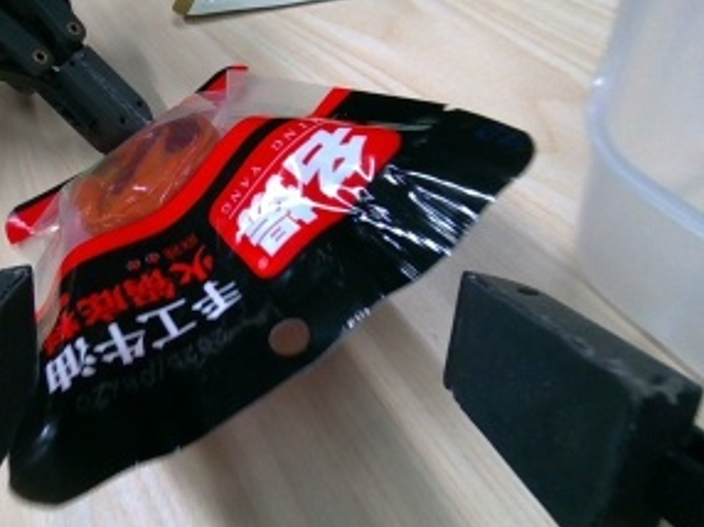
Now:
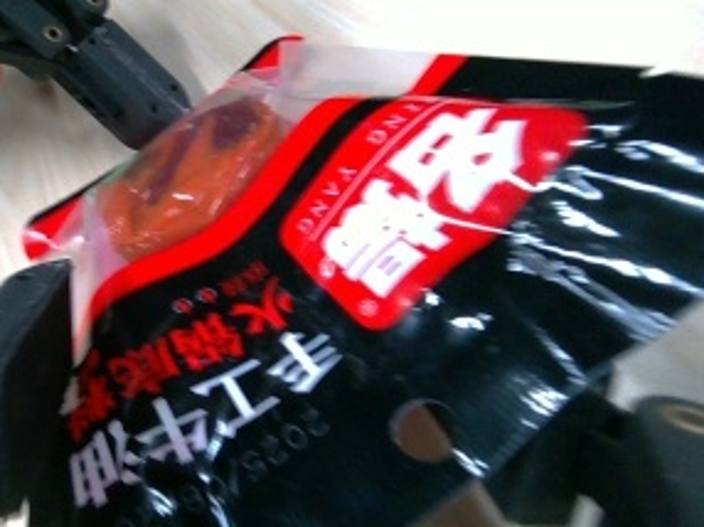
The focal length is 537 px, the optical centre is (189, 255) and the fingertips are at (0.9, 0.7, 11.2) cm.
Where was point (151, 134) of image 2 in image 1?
[119, 141]
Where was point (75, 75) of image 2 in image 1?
[57, 91]
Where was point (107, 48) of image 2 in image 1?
[84, 69]
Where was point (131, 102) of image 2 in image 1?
[104, 114]
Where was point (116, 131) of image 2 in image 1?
[90, 138]
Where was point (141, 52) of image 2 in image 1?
[113, 74]
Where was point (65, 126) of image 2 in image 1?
[43, 135]
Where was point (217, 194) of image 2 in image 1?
[165, 187]
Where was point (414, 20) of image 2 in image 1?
[336, 57]
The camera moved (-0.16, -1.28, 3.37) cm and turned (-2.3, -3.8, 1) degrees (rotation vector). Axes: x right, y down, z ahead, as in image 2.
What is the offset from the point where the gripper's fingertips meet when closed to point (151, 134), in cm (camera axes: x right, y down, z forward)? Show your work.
In image 1: (119, 141)
Lens distortion: small
Corrected for the turn = (119, 141) rotated by (2.3, 3.8, -1) degrees = (152, 120)
Disparity in y = 120 - 134 = -14 px
Pixels from centre = 120 - 255 = -135 px
Depth = (focal length × move down - pixels from centre × move ahead) / disparity = (537 × (-1.28) - (-135) × 3.37) / (-14) = (-687.36 - (-454.95)) / (-14) = -232.41 / (-14) = 16.6 cm
Right of the camera = (x - centre x) × depth / focal length = (151 - 189) × 16.6 / 537 = -1.2 cm
Down from the camera = (y - centre y) × depth / focal length = (134 - 255) × 16.6 / 537 = -3.7 cm
From the fingertips = (right, down, depth) - fingertips = (-1.2, -3.7, 16.6) - (0.9, 0.7, 11.2) = (-2.1, -4.4, 5.4) cm
Between the fingers? no
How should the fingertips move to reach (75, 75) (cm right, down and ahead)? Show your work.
In image 1: (57, 91)
Lens distortion: small
Corrected for the turn = (57, 91) rotated by (2.3, 3.8, -1) degrees = (90, 72)
Disparity in x = 90 - 75 = 15 px
Pixels from centre = 90 - 189 = -99 px
Depth = (focal length × move right - pixels from centre × move ahead) / disparity = (537 × (-0.16) - (-99) × 3.37) / 15 = (-85.92 - (-333.63)) / 15 = 247.71 / 15 = 16.5 cm
Right of the camera = (x - centre x) × depth / focal length = (75 - 189) × 16.5 / 537 = -3.5 cm
Down from the camera = (y - centre y) × depth / focal length = (75 - 255) × 16.5 / 537 = -5.5 cm
From the fingertips = (right, down, depth) - fingertips = (-3.5, -5.5, 16.5) - (0.9, 0.7, 11.2) = (-4.4, -6.2, 5.3) cm
Between the fingers? no
